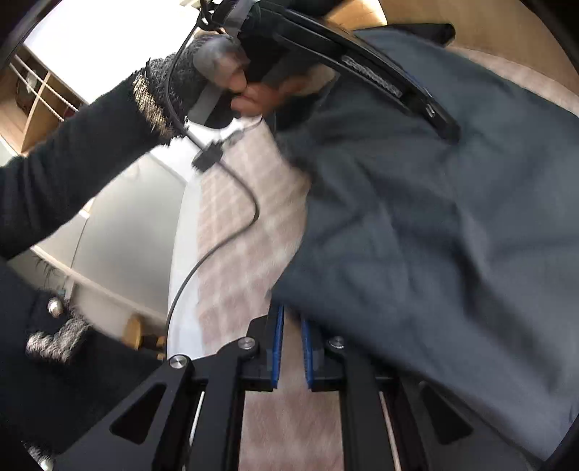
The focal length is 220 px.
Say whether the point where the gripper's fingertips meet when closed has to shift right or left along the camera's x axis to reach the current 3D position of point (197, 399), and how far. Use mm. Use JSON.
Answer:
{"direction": "left", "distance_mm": 34}

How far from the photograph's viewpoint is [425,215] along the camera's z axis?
9.4 centimetres

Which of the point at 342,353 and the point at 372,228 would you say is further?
the point at 372,228

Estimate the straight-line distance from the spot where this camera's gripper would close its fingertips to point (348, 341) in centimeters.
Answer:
5.5

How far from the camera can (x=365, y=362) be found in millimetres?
64

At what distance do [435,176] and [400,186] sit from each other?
0.023m

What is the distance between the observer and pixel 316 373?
6.5 cm

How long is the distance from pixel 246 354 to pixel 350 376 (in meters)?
0.036

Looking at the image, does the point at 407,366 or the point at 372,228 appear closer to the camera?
the point at 407,366

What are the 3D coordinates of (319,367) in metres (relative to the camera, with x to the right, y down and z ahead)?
(0.010, 0.043, 0.067)

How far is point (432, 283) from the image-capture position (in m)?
0.081

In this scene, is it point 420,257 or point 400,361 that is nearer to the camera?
point 400,361

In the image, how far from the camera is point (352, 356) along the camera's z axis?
0.068 metres

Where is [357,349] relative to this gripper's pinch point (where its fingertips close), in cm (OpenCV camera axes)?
(2.4, 0.3, -5.7)

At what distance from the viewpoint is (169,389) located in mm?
50

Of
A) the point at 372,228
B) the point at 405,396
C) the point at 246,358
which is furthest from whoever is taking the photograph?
the point at 372,228

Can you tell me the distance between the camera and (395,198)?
10.6 centimetres

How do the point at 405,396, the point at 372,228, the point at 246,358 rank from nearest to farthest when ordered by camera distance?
1. the point at 405,396
2. the point at 246,358
3. the point at 372,228

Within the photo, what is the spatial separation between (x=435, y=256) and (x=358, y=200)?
0.050 m

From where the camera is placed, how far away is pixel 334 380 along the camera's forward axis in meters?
0.062

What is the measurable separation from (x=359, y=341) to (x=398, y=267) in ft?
0.121

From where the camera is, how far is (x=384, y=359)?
0.069 m

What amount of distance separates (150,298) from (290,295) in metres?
0.859

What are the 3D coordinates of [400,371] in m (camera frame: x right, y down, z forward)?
(0.039, 0.046, 0.062)

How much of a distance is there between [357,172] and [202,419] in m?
0.133

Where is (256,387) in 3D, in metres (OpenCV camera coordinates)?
(-0.011, 0.049, 0.063)
